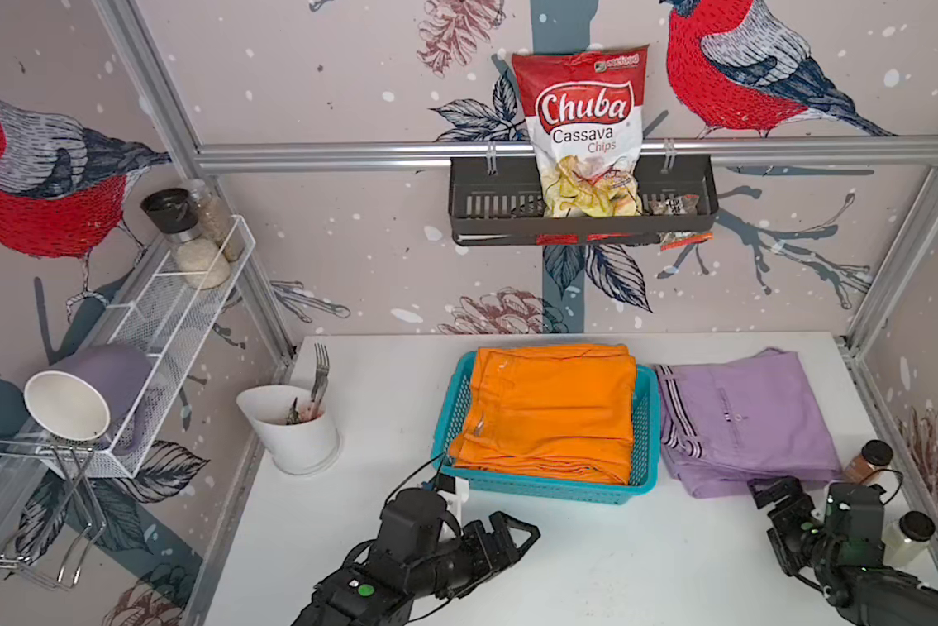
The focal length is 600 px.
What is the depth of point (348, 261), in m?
1.138
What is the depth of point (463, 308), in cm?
123.0
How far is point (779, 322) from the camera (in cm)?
125.8
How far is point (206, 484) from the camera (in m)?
1.013
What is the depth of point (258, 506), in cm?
101.5
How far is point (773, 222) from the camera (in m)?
1.100
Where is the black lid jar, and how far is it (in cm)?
(177, 222), 79.5 cm
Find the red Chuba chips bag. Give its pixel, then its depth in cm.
(590, 154), 85.1 cm
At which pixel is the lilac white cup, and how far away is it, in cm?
(84, 399), 61.9 cm
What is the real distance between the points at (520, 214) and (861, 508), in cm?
71.7
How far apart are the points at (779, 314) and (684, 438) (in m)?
0.394
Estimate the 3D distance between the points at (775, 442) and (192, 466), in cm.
97.9
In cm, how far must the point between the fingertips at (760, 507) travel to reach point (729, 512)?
7.8
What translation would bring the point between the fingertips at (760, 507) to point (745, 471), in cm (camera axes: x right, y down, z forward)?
0.9, -4.2, 9.8
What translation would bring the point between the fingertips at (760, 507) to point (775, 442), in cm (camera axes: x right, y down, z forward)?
6.7, -9.2, 11.3
